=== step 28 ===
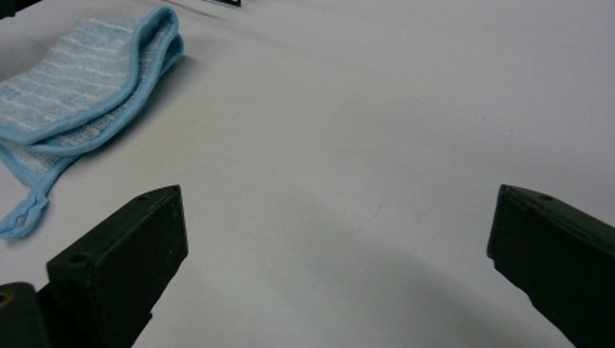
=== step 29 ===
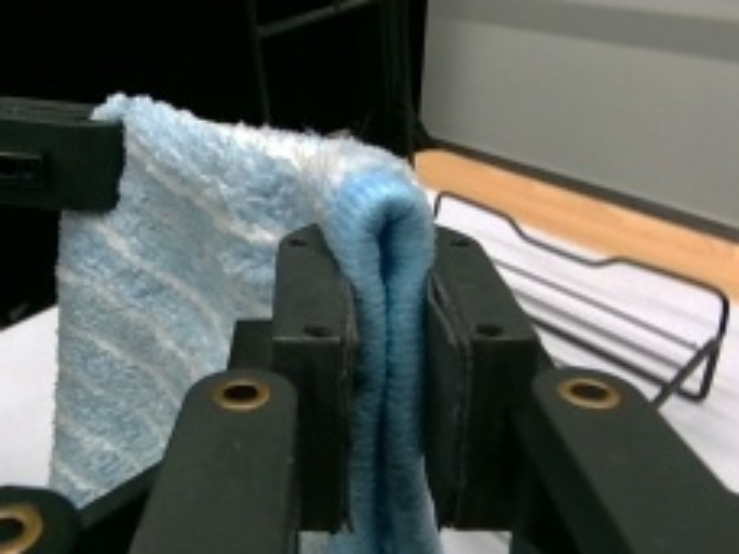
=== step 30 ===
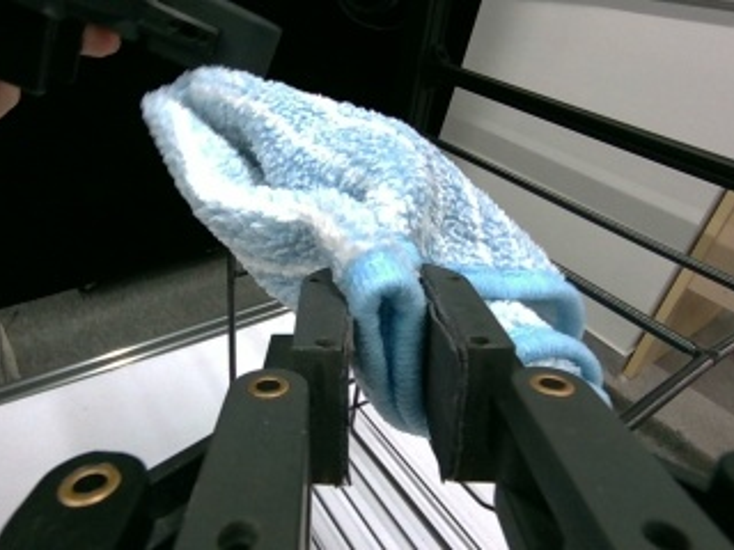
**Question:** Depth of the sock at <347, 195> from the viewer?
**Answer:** 4.6 inches

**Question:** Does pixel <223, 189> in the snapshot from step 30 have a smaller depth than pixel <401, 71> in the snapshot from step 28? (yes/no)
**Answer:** Yes

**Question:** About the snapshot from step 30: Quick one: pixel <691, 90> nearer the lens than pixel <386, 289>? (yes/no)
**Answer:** No

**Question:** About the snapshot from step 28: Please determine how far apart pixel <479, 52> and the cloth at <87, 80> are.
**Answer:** 11.7 inches

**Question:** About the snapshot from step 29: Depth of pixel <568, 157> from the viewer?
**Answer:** 65.9 inches

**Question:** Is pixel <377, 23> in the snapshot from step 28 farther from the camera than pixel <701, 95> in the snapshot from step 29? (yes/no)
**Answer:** No

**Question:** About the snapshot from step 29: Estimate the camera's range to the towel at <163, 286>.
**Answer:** 6.6 inches

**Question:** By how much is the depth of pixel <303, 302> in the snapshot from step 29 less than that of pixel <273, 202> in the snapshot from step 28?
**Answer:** 3.4 inches

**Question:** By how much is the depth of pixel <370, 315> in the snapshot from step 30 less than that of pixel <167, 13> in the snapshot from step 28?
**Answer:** 6.1 inches

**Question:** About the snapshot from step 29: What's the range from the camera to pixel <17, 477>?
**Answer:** 14.2 inches

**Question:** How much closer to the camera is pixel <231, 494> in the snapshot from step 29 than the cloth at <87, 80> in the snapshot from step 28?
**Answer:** 7.7 inches

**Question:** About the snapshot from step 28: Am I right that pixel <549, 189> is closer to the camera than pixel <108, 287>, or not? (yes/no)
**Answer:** No

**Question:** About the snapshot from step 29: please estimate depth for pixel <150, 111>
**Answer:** 6.8 inches

